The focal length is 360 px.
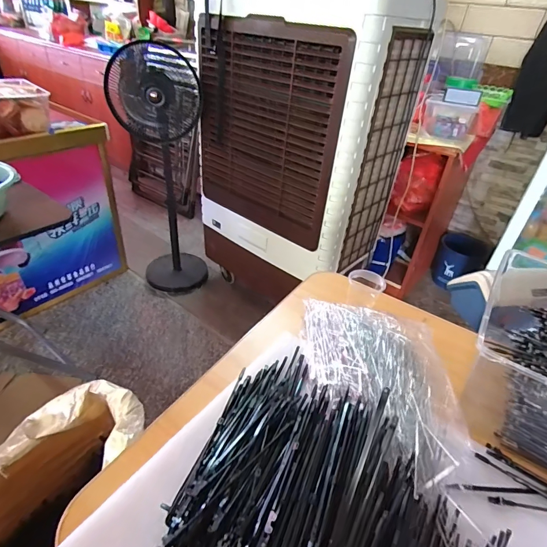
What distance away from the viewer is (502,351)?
0.527 metres

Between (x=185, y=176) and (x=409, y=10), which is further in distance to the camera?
(x=185, y=176)

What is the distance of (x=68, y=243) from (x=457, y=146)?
63.21 inches

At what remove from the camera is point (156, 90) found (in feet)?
3.904

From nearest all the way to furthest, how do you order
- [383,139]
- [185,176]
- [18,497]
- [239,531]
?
[239,531]
[18,497]
[383,139]
[185,176]

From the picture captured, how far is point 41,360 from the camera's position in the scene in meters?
1.293

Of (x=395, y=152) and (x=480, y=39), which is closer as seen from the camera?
(x=395, y=152)

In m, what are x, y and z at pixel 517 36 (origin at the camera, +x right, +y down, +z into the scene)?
(1.060, -1.030, 1.555)

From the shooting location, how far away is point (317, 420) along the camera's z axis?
1.336 ft

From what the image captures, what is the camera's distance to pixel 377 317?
0.567m

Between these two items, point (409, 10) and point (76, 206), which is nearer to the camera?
point (409, 10)

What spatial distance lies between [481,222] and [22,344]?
2.244 meters

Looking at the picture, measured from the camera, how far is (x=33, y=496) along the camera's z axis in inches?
31.85

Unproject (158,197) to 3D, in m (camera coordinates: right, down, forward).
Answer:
(-0.858, -0.568, 2.670)

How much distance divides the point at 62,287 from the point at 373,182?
4.559 ft

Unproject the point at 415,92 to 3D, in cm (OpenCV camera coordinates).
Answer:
(44.3, -56.3, 111.4)

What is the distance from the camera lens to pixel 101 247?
1651 mm

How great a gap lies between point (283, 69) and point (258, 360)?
2.968 feet

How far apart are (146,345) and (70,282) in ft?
1.630

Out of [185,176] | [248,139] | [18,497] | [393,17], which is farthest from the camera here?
[185,176]

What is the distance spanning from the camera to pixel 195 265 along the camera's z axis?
5.905 ft

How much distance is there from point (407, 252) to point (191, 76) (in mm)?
1269

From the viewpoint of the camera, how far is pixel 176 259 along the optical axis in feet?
5.796
